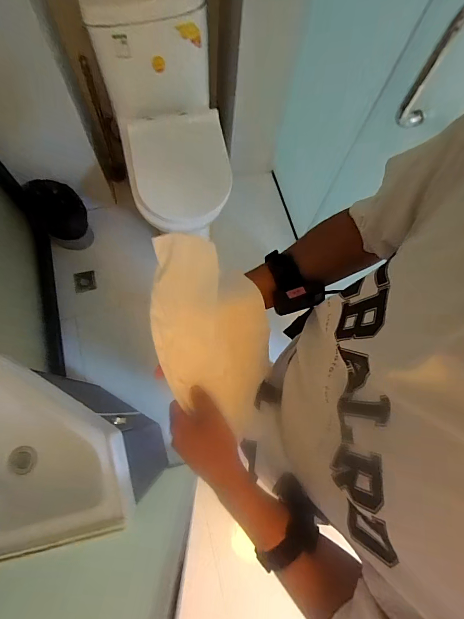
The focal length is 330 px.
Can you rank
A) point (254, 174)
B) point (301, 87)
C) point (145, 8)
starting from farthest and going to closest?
1. point (254, 174)
2. point (301, 87)
3. point (145, 8)

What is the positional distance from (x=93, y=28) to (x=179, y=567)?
140.0 cm

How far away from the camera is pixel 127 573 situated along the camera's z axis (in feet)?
1.630

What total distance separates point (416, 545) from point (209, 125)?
4.731ft

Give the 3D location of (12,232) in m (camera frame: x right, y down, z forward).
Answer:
(-0.875, -0.301, 1.295)

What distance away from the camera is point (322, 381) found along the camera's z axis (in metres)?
0.359

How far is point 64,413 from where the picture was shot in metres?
0.610

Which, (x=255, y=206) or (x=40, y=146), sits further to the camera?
(x=255, y=206)

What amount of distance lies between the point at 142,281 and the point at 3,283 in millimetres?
636

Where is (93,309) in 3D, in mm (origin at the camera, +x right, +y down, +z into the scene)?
(-678, 8, 1586)

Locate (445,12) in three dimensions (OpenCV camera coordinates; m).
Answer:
(0.389, -0.544, 0.698)

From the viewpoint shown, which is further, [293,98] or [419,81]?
[293,98]

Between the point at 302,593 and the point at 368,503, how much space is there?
0.575ft

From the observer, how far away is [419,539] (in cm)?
20.7

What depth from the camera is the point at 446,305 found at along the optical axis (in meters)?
0.220

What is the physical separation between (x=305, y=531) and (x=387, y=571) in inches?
5.16

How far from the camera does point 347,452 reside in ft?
0.922

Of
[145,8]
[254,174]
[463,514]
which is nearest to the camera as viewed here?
[463,514]

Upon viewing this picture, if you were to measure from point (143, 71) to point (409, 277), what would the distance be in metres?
1.250

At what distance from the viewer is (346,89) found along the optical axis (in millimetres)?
1062

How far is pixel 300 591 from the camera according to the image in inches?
13.06

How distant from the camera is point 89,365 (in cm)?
150.3
